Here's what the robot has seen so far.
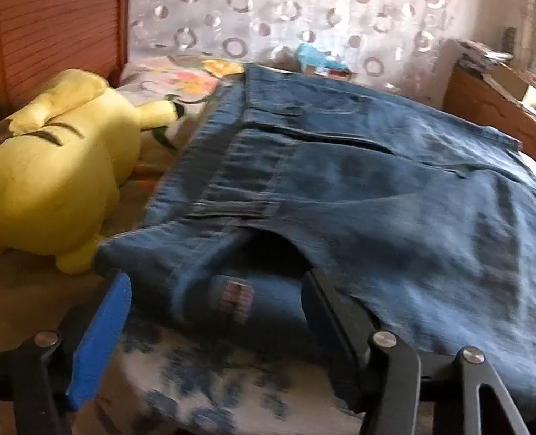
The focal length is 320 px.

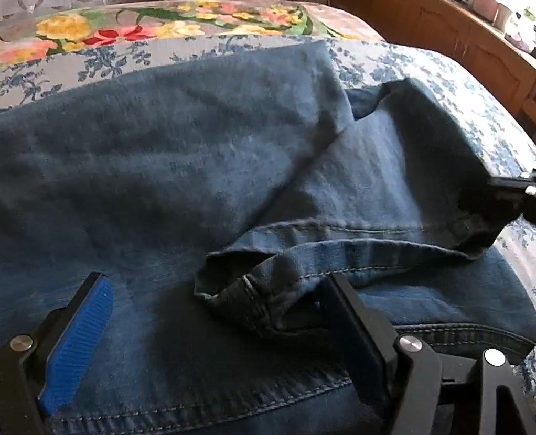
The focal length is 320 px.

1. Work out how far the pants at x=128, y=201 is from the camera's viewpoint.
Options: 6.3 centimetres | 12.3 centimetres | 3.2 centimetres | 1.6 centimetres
12.3 centimetres
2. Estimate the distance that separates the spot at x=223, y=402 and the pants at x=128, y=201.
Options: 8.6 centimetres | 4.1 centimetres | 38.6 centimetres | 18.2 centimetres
8.6 centimetres
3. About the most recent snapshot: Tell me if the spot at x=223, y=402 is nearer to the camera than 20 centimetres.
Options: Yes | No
Yes
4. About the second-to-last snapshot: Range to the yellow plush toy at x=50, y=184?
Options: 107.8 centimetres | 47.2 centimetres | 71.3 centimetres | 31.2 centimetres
31.2 centimetres
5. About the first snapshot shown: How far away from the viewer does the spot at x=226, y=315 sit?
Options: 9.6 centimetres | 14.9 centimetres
14.9 centimetres
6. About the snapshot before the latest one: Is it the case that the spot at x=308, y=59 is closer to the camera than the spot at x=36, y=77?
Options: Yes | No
No
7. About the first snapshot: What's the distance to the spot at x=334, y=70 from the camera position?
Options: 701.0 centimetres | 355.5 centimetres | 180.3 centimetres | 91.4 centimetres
180.3 centimetres
